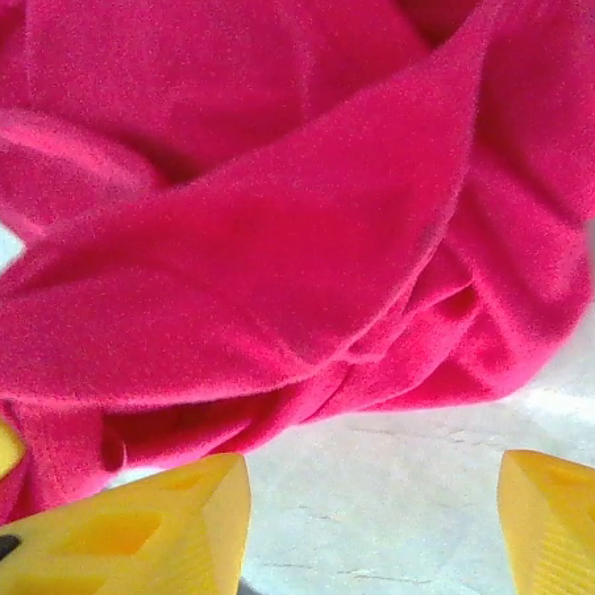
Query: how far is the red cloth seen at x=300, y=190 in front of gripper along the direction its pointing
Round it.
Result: That'd be 0.07 metres.
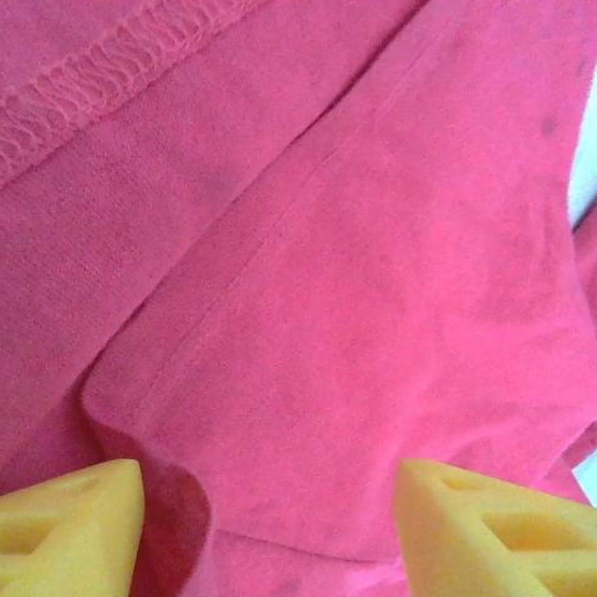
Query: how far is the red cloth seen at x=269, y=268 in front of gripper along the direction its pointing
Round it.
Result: That'd be 0.04 metres.
